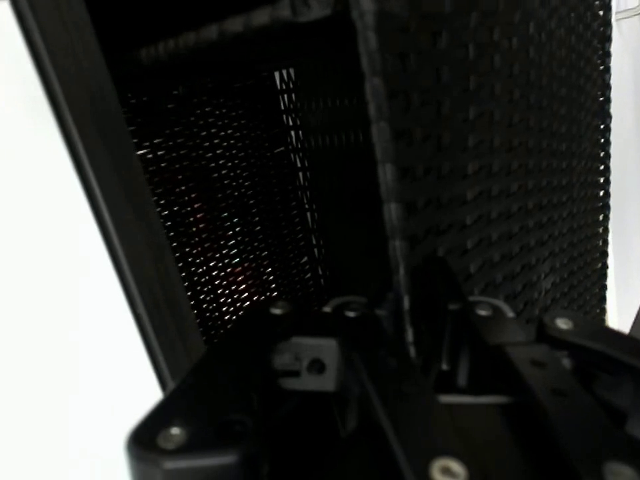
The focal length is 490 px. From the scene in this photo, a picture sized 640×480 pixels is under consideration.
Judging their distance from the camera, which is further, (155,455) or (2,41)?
(2,41)

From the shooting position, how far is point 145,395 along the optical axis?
0.162m

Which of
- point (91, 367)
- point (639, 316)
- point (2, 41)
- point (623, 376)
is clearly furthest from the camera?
point (639, 316)

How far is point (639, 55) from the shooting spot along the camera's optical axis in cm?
58.1

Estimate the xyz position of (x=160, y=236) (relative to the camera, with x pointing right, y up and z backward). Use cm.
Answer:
(-5.0, 0.1, -15.5)

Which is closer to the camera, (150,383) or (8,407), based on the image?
(8,407)

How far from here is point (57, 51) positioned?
0.133 m

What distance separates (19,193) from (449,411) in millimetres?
121

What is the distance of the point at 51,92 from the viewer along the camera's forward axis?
0.135 m

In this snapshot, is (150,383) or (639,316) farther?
(639,316)

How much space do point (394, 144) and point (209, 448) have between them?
9.0cm

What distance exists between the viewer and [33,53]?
132 millimetres

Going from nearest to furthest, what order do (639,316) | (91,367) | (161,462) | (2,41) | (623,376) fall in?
1. (161,462)
2. (623,376)
3. (2,41)
4. (91,367)
5. (639,316)

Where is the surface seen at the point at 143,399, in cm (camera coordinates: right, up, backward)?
(-5.8, -5.2, -16.2)

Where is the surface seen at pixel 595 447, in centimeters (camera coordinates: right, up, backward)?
(4.2, -3.2, -7.3)

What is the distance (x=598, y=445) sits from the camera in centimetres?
7.4

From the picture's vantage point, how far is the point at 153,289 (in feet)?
0.507

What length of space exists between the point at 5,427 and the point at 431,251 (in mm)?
130

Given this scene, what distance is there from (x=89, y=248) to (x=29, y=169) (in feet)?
0.089

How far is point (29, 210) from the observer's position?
0.134 m

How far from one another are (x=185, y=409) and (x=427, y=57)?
0.114 metres

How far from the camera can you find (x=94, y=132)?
14.0 cm

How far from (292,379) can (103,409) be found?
0.082 m
